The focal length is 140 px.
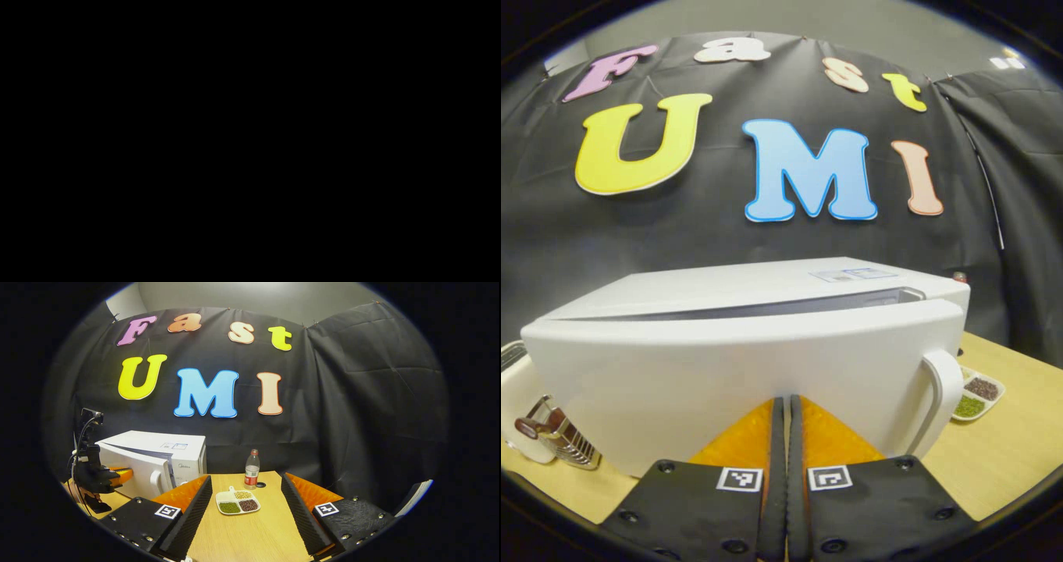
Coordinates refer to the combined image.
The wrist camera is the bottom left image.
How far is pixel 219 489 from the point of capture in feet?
1.66

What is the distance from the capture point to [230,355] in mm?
726

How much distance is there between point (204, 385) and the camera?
690 mm

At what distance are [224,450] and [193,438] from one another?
215mm

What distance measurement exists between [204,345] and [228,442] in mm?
664

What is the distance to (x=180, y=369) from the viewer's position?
643 mm

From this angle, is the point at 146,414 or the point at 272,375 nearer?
the point at 146,414

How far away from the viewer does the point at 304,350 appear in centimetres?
84.7

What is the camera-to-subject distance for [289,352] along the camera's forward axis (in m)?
0.84

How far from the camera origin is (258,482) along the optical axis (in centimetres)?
59.9

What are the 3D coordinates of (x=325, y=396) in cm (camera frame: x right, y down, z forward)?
(47.8, -17.9, 75.7)

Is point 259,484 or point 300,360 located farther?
point 300,360

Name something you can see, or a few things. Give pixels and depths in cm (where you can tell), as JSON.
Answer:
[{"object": "worktop", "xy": [251, 541]}, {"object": "microwave oven", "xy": [157, 461]}, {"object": "clear plastic bottle", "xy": [251, 469]}, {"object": "divided dish", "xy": [238, 502], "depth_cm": 41.4}]

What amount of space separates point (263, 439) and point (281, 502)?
0.43 metres

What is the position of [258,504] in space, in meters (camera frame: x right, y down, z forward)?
(0.035, 0.334, 0.412)

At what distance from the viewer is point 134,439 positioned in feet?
1.25

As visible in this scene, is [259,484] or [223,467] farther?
[223,467]

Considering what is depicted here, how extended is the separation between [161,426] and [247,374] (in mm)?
584
